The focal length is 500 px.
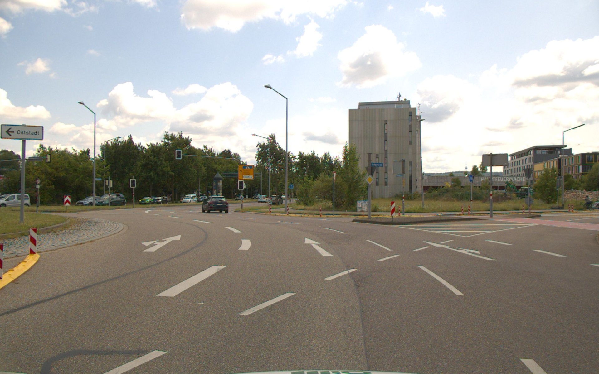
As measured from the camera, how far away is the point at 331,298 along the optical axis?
7077 millimetres

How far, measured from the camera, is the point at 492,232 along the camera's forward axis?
20.9 meters

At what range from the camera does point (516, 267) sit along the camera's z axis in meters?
10.3

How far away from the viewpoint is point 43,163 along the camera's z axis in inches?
2745

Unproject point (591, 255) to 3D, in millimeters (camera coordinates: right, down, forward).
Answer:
(7481, 1773, 13106)

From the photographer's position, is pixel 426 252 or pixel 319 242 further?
pixel 319 242

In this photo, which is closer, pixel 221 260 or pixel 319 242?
pixel 221 260

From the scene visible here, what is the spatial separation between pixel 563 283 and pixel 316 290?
14.4 ft

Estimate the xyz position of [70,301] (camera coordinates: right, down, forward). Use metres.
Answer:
(-2.94, 1.41, 6.34)

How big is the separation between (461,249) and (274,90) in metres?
31.4

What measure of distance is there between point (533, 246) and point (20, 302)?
1338cm

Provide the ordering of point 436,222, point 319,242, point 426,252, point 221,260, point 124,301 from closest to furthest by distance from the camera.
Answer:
point 124,301, point 221,260, point 426,252, point 319,242, point 436,222

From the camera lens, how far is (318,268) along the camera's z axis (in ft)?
31.4

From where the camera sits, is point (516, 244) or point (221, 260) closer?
point (221, 260)

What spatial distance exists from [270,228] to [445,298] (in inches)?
523

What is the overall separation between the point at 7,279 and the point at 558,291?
8.32m

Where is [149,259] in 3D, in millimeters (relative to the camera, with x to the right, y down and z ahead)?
(-3169, 1475, 10297)

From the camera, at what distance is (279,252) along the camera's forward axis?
1193 centimetres

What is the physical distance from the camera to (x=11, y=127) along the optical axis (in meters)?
16.6

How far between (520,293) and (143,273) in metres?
6.10

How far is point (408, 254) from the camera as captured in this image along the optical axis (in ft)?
39.7

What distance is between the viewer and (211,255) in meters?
11.2

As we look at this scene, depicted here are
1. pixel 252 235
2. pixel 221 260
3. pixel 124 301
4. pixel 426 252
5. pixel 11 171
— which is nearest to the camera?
pixel 124 301
